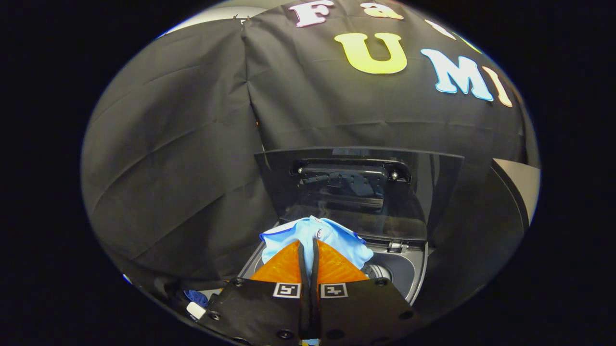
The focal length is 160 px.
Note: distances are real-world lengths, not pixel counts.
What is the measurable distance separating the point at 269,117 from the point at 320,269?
77.6 centimetres

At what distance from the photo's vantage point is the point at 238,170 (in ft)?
2.25

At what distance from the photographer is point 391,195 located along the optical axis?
0.24 meters

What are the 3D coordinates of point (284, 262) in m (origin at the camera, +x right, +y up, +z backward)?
(-0.020, -0.067, -0.094)

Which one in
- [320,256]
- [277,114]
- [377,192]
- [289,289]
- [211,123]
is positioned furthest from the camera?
[277,114]

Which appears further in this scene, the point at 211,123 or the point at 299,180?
the point at 211,123

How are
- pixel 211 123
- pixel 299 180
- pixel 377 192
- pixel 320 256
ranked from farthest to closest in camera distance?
pixel 211 123, pixel 299 180, pixel 377 192, pixel 320 256

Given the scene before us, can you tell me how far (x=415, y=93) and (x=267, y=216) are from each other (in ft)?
3.46

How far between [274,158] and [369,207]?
0.687 ft

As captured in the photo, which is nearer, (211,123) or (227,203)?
(211,123)

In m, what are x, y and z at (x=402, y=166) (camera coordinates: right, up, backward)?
(0.136, 0.022, -0.213)

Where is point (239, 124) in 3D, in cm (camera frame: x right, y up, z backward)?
(-34.5, 29.4, -64.0)

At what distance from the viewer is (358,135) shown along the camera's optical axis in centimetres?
71.1

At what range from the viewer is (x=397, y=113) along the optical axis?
0.59 m

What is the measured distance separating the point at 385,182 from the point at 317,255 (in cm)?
18.3

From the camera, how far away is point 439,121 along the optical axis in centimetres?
51.5

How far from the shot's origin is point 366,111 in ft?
2.10

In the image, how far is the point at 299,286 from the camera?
0.06m

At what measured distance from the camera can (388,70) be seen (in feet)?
1.59

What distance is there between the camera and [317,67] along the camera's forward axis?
0.56 meters

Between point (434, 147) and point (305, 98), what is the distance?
0.69 metres

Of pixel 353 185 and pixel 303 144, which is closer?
pixel 353 185

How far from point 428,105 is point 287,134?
2.362ft
